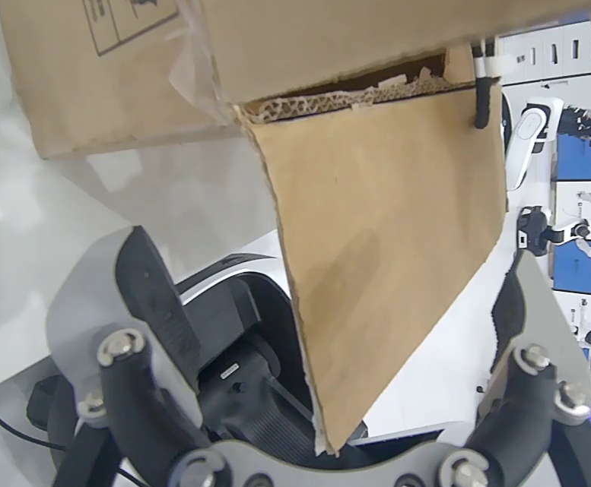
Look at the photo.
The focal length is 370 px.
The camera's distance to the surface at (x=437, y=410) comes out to 2.58 m.
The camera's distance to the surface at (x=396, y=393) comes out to 2.06 m.
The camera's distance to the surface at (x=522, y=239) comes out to 4.29 m.
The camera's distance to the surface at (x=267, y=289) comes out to 0.73 m.
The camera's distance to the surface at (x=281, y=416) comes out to 0.77 m.
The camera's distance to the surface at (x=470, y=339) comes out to 3.11 m.
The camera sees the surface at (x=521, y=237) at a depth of 4.29 m.
